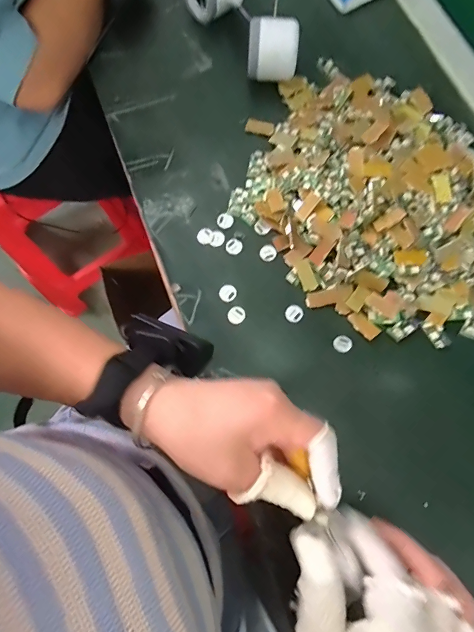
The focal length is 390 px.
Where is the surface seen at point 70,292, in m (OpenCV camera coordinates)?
(-0.449, -0.062, 1.043)

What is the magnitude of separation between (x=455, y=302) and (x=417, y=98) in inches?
10.04

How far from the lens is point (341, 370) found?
0.37 m

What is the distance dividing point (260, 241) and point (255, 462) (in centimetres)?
24.4

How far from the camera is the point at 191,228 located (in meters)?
0.41

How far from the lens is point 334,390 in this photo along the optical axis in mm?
363

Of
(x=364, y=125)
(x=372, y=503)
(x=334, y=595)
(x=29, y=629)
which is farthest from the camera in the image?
(x=364, y=125)

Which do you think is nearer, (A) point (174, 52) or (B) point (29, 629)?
(B) point (29, 629)

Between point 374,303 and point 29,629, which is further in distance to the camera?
point 374,303

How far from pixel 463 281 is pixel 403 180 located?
0.12 m

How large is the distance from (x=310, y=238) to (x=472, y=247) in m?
0.17

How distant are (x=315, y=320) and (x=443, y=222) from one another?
0.17 m

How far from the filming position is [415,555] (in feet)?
0.81

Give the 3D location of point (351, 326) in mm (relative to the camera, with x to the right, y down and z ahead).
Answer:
(112, 10, 378)

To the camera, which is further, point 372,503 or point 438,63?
point 438,63

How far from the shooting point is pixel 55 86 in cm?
45.0

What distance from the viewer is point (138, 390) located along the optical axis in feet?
0.83

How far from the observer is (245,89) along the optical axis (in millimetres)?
477

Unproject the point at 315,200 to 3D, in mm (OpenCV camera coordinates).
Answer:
(81, -120, 401)

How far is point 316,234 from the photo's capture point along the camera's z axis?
0.40 m

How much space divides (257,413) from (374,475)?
6.83 inches

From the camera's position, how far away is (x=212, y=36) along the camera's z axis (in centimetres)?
49.3

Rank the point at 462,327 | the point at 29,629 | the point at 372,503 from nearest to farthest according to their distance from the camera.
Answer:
1. the point at 29,629
2. the point at 372,503
3. the point at 462,327
